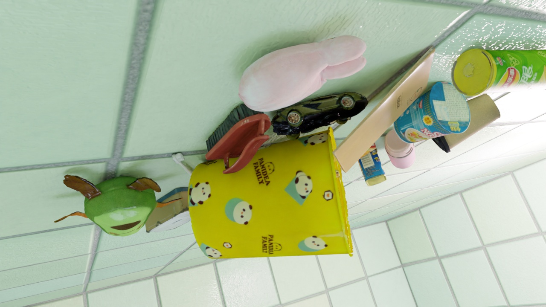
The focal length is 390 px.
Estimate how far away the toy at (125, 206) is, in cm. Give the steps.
Opposite edges: (54, 222), (180, 198)
Actual size across the line of sight ≈ 23.6 cm
Size in the image = sqrt((180 - 54)^2 + (222 - 198)^2) = 128 px
Distance = focal length * actual size / size in the image = 390 * 23.6 / 128 = 71.9 cm
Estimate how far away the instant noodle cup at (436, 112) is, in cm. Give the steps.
Opposite edges: (394, 121), (470, 121)
Actual size across the line of sight ≈ 14.2 cm
Size in the image = 470 - 394 = 76 px
Distance = focal length * actual size / size in the image = 390 * 14.2 / 76 = 72.9 cm
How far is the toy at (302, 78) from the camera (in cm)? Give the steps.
Opposite edges: (239, 97), (364, 42)
Actual size across the line of sight ≈ 16.5 cm
Size in the image = sqrt((364 - 239)^2 + (97 - 42)^2) = 137 px
Distance = focal length * actual size / size in the image = 390 * 16.5 / 137 = 47.0 cm
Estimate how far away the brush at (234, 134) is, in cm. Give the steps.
Opposite edges: (268, 117), (223, 172)
Actual size across the line of sight ≈ 11.0 cm
Size in the image = sqrt((268 - 223)^2 + (172 - 117)^2) = 71 px
Distance = focal length * actual size / size in the image = 390 * 11.0 / 71 = 60.4 cm
